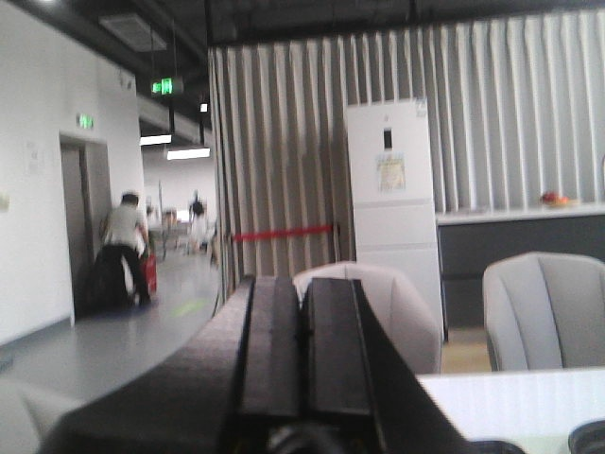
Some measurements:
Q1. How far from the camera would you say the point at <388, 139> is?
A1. About 330 cm

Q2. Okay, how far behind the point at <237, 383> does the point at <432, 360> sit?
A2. About 118 cm

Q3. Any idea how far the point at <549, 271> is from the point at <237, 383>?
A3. About 155 cm

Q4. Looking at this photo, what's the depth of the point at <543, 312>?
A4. About 138 cm

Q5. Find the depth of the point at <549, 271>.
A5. About 142 cm

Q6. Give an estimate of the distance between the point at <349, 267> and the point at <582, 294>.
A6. About 68 cm

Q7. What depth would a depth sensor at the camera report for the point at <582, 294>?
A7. About 137 cm

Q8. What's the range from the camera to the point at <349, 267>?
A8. About 148 cm

